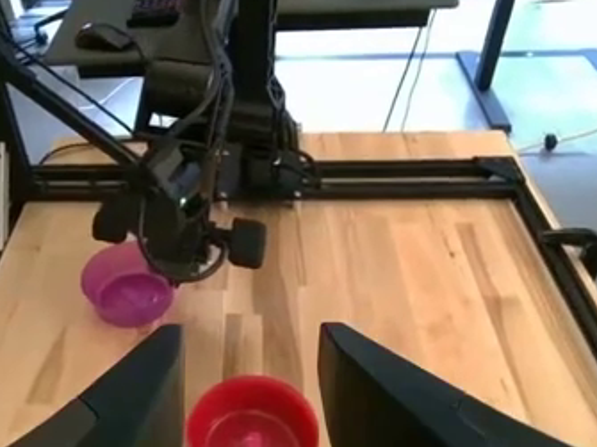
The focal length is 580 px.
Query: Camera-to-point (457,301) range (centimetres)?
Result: 74.0 centimetres
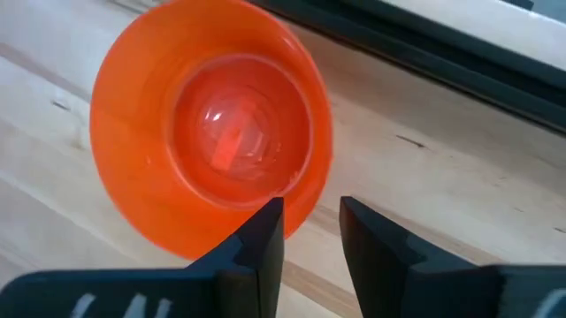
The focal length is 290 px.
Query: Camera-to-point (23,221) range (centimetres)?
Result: 22.0 centimetres
